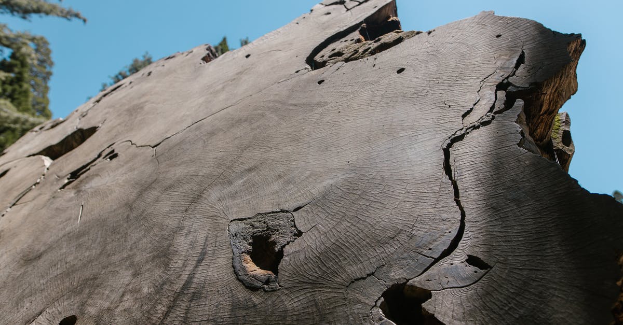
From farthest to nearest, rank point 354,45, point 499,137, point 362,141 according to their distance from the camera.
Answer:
1. point 354,45
2. point 362,141
3. point 499,137

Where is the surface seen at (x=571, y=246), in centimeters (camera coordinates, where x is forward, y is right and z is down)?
(69, 45, 15)

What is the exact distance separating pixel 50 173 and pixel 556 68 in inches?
85.2

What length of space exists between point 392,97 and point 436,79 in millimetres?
144

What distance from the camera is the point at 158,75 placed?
257cm

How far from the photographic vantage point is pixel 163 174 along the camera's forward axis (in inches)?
56.4

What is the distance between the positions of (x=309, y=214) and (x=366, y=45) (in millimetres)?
938

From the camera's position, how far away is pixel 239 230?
1.05m

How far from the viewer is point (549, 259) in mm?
691

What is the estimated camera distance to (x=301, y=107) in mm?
1403

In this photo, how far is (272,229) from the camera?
1.01m

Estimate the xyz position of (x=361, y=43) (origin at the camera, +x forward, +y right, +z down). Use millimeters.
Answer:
(1690, 214, -508)

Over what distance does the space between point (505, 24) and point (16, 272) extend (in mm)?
1827

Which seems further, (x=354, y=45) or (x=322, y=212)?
(x=354, y=45)

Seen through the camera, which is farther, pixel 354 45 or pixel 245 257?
pixel 354 45

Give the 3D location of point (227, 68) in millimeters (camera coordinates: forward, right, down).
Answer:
(2102, -446, -499)

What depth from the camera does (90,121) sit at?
7.64 ft

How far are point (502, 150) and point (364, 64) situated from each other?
708 millimetres

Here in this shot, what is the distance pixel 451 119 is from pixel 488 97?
0.12 meters

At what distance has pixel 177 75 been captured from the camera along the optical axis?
239 cm

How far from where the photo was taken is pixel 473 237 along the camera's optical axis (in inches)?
30.7

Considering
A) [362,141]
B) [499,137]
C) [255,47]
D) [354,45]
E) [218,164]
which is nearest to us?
[499,137]
